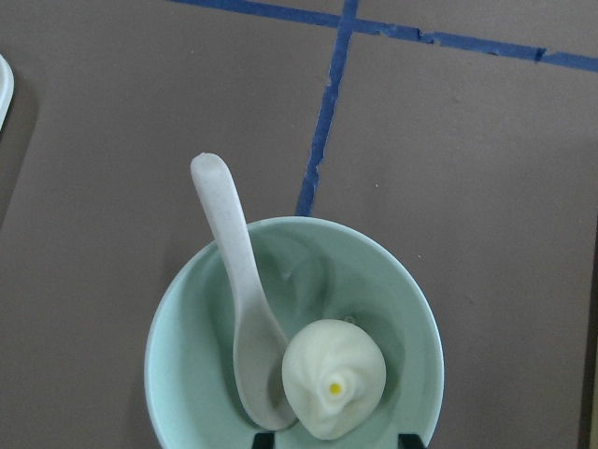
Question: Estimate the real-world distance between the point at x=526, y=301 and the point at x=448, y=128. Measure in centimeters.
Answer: approx 11.5 cm

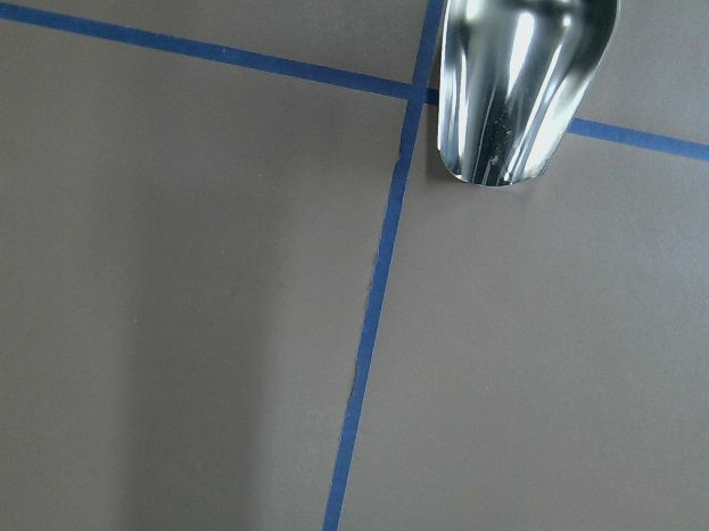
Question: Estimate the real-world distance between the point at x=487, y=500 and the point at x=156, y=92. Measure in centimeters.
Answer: approx 34.7 cm

